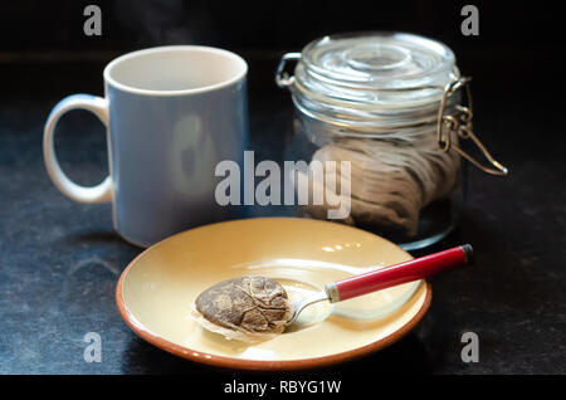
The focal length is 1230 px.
I want to know how far the yellow saucer at 282,261 is from the camera. Roughly is fine. Don't use digits.

sixty-eight centimetres

please estimate depth for the glass jar lid at 376,69
Roughly is fine. Don't use digits.

sixty-nine centimetres

What is the depth value of the metal clasp on jar at 463,128? Roughly is fine. Don't use digits.

sixty-eight centimetres

Find the depth of the used tea bag at 244,308. Roughly is fine. Don't use digits.

sixty-two centimetres

Please tell me the depth of the blue mug at 161,138 as seen from the camera. Roughly is fine. Don't use digits.

sixty-eight centimetres

Camera-to-glass jar at 384,131 range? Roughly is fine. Don't use digits.

sixty-eight centimetres

